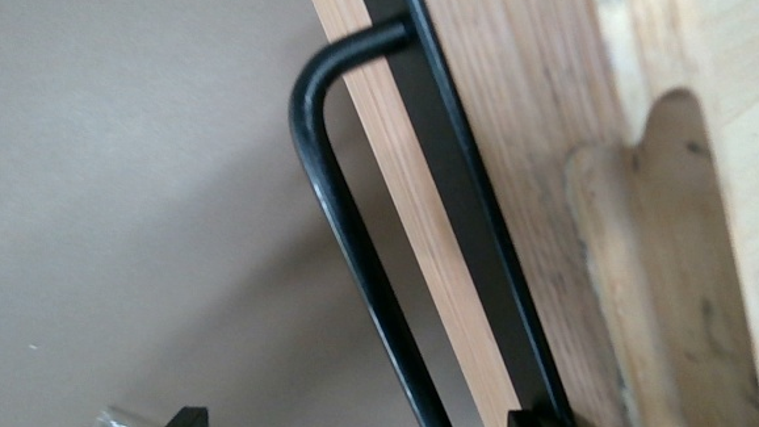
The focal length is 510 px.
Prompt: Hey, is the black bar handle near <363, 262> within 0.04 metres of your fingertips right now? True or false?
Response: false

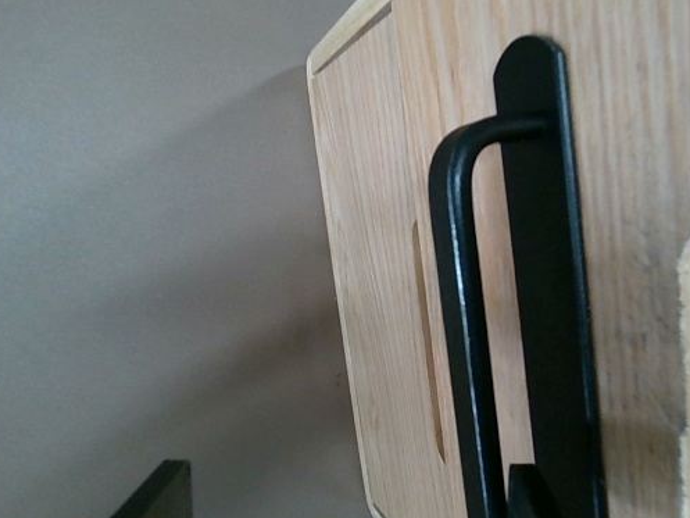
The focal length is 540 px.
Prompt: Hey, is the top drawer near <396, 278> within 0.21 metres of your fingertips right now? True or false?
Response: true

